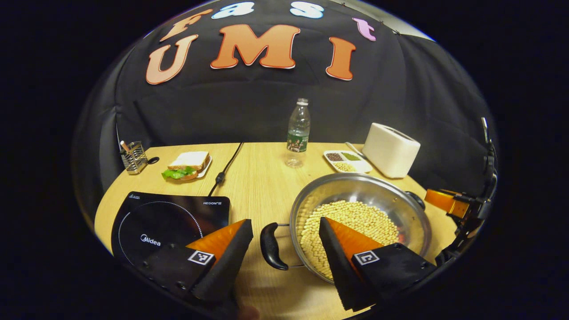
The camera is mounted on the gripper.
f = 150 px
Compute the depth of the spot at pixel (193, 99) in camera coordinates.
50.7 cm.
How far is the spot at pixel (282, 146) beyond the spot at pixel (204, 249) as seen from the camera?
50.7 cm.
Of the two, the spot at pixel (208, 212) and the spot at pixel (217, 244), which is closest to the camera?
The spot at pixel (217, 244).
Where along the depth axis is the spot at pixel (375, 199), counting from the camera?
27.4 cm.
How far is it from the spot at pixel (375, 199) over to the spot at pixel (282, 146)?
41.4 cm.
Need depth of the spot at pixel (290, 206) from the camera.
29.2 cm.
